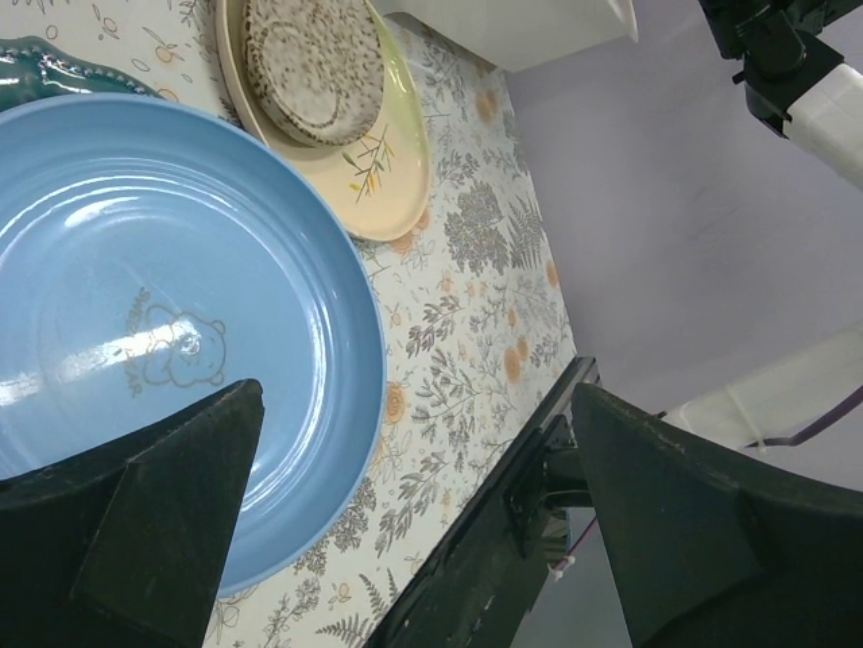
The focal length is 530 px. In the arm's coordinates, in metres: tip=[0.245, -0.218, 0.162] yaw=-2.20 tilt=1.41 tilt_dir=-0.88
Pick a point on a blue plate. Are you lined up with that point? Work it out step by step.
Blue plate: at (175, 266)
Where the gripper would land if it went straight down: (152, 438)
Offset right in the picture ≈ -0.010 m, after correcting for the viewing angle (in raw pixels, the point is right of the landing spot)
Offset up in the picture ≈ 0.072 m
Picture right, in the arm's axes = (cos(yaw), sin(yaw)) = (cos(-2.20), sin(-2.20)) = (-0.589, -0.808)
Picture up, in the arm's axes = (-sin(yaw), cos(yaw)) = (0.808, -0.589)
Move = offset right · picture right + offset up · picture up = -0.010 · (-0.589, -0.808) + 0.072 · (0.808, -0.589) = (0.064, -0.034) m
Goal = tip + move = (0.245, -0.218) + (0.064, -0.034) = (0.309, -0.252) m
Distance to move = √(0.064² + (-0.034)²) = 0.072 m
Lined up (within 0.02 m)? 0.072 ≥ 0.02, so no
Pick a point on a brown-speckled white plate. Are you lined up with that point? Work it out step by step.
Brown-speckled white plate: at (313, 53)
Where the gripper would land if it went straight down: (152, 438)
Offset right in the picture ≈ 0.049 m
Offset up in the picture ≈ 0.259 m
Picture right, in the arm's axes = (cos(yaw), sin(yaw)) = (cos(-2.20), sin(-2.20)) = (-0.589, -0.808)
Picture up, in the arm's axes = (-sin(yaw), cos(yaw)) = (0.808, -0.589)
Move = offset right · picture right + offset up · picture up = 0.049 · (-0.589, -0.808) + 0.259 · (0.808, -0.589) = (0.180, -0.192) m
Goal = tip + move = (0.245, -0.218) + (0.180, -0.192) = (0.425, -0.410) m
Distance to move = √(0.180² + (-0.192)²) = 0.263 m
Lined up (within 0.02 m)? 0.263 ≥ 0.02, so no
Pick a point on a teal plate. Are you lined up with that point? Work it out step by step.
Teal plate: at (37, 70)
Where the gripper would land if it went straight down: (152, 438)
Offset right in the picture ≈ -0.080 m
Offset up in the picture ≈ 0.120 m
Picture right, in the arm's axes = (cos(yaw), sin(yaw)) = (cos(-2.20), sin(-2.20)) = (-0.589, -0.808)
Picture up, in the arm's axes = (-sin(yaw), cos(yaw)) = (0.808, -0.589)
Move = offset right · picture right + offset up · picture up = -0.080 · (-0.589, -0.808) + 0.120 · (0.808, -0.589) = (0.144, -0.006) m
Goal = tip + move = (0.245, -0.218) + (0.144, -0.006) = (0.389, -0.224) m
Distance to move = √(0.144² + (-0.006)²) = 0.144 m
Lined up (within 0.02 m)? 0.144 ≥ 0.02, so no
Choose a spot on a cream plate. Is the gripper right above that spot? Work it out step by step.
Cream plate: at (372, 181)
Where the gripper would land if it went straight down: (152, 438)
Offset right in the picture ≈ 0.125 m
Offset up in the picture ≈ 0.209 m
Picture right, in the arm's axes = (cos(yaw), sin(yaw)) = (cos(-2.20), sin(-2.20)) = (-0.589, -0.808)
Picture up, in the arm's axes = (-sin(yaw), cos(yaw)) = (0.808, -0.589)
Move = offset right · picture right + offset up · picture up = 0.125 · (-0.589, -0.808) + 0.209 · (0.808, -0.589) = (0.095, -0.224) m
Goal = tip + move = (0.245, -0.218) + (0.095, -0.224) = (0.340, -0.442) m
Distance to move = √(0.095² + (-0.224)²) = 0.243 m
Lined up (within 0.02 m)? 0.243 ≥ 0.02, so no
